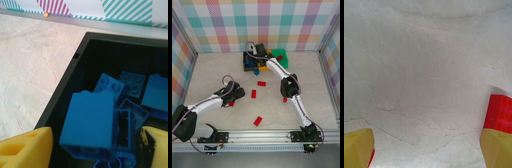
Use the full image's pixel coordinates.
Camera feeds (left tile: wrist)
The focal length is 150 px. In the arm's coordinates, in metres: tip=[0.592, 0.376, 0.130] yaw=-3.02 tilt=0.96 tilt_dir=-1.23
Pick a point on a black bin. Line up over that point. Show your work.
Black bin: at (65, 86)
Spot straight below the gripper: (120, 143)
Offset right in the picture ~ -0.036 m
Offset up in the picture ~ 0.048 m
Picture right, in the arm's axes = (cos(yaw), sin(yaw)) = (cos(-3.02), sin(-3.02)) = (-0.993, -0.121)
Picture up, in the arm's axes = (-sin(yaw), cos(yaw)) = (0.121, -0.993)
Move = offset right * picture right + offset up * picture up = -0.036 * (-0.993, -0.121) + 0.048 * (0.121, -0.993) = (0.042, -0.043) m
New position = tip + move = (0.592, 0.376) + (0.042, -0.043) = (0.634, 0.333) m
Distance to move = sqrt(0.042**2 + (-0.043)**2) = 0.060 m
Lined up to begin with (within 0.02 m)? 0.060 >= 0.02, so no
